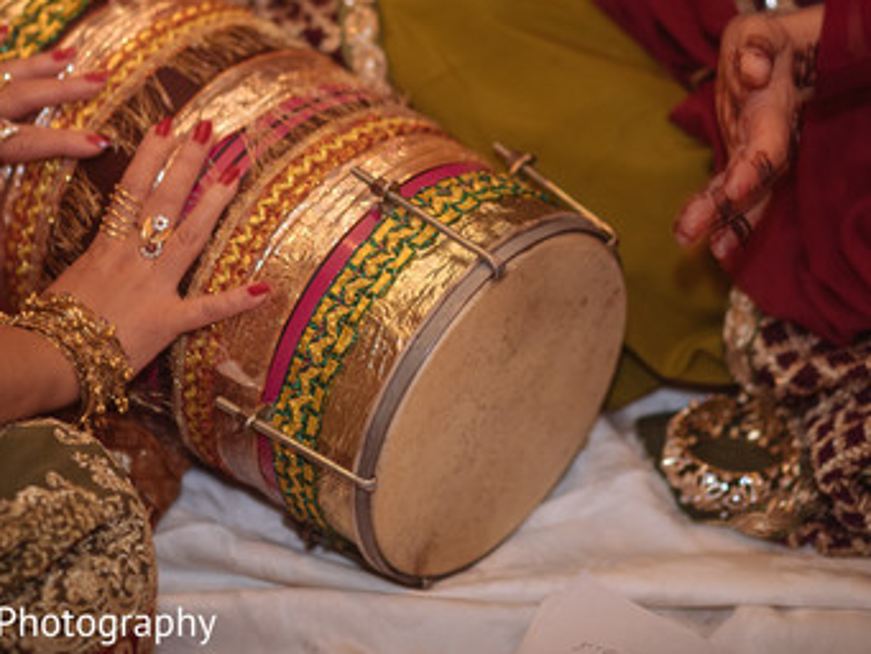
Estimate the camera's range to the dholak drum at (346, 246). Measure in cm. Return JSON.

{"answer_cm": 101.0}

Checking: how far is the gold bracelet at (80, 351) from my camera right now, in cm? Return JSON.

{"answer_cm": 99.5}

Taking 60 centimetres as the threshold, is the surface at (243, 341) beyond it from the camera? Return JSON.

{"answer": true}

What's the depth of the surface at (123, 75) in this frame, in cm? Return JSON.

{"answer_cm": 107.1}

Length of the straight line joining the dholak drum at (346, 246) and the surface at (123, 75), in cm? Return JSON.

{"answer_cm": 16.1}

